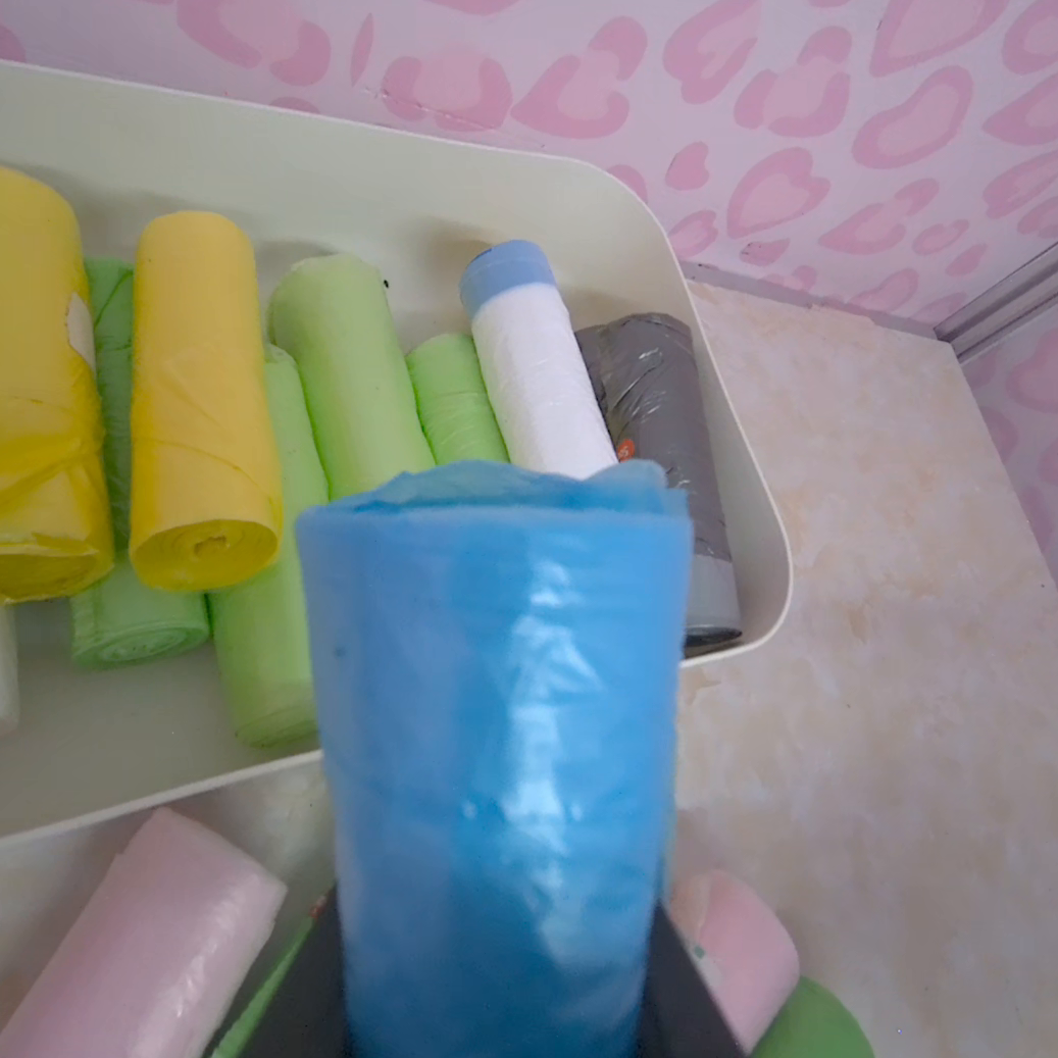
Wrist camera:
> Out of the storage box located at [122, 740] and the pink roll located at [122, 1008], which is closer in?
the pink roll
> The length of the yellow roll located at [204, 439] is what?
around 13.3 centimetres
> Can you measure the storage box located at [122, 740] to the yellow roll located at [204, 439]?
around 11.2 centimetres
